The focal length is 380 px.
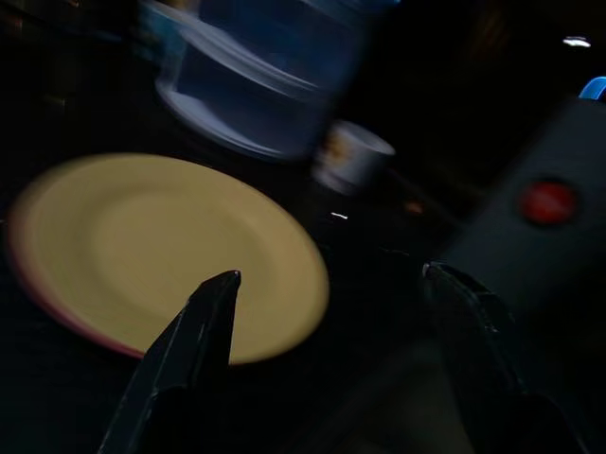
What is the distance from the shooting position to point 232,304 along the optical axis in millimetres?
98

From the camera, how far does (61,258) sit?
0.724 ft

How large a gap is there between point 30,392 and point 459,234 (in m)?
0.378

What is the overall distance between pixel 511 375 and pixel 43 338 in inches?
8.35

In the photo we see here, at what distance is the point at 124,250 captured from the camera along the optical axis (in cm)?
25.5

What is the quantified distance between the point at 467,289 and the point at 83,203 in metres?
0.261

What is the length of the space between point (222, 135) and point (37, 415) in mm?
375

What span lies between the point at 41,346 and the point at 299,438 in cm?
14.5

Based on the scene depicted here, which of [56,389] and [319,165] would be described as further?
[319,165]

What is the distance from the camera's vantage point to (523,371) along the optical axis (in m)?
0.067

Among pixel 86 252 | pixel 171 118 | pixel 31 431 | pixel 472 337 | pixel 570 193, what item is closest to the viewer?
pixel 472 337

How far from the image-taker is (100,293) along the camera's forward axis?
0.216m

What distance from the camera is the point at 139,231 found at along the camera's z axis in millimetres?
278

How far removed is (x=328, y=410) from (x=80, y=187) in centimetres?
22.8

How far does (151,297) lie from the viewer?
9.21 inches

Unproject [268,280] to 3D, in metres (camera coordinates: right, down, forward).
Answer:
(-0.027, 0.046, 0.299)

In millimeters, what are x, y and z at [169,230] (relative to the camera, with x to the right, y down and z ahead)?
(-103, 7, 296)

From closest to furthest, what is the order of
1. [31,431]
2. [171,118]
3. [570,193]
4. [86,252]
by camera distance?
[31,431]
[86,252]
[570,193]
[171,118]

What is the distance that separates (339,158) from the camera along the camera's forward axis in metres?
0.513

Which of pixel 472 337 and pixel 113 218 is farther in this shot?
pixel 113 218

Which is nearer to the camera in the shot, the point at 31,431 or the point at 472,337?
the point at 472,337

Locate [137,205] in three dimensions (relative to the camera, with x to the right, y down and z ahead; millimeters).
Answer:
(-129, -13, 298)

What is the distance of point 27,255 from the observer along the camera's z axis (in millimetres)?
211
